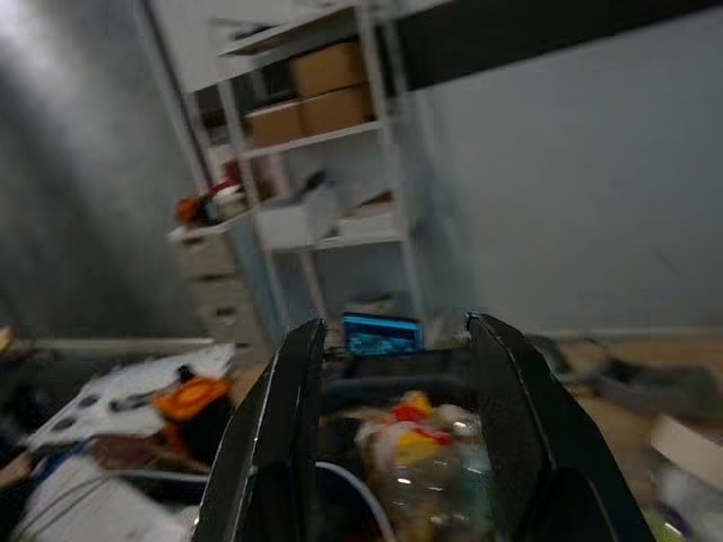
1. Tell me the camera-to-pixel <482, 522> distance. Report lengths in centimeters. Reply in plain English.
It's about 26.9 cm away.
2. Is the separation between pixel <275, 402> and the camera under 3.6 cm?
no
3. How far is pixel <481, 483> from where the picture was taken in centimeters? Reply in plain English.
About 27.1 cm.
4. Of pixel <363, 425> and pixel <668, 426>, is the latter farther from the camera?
no
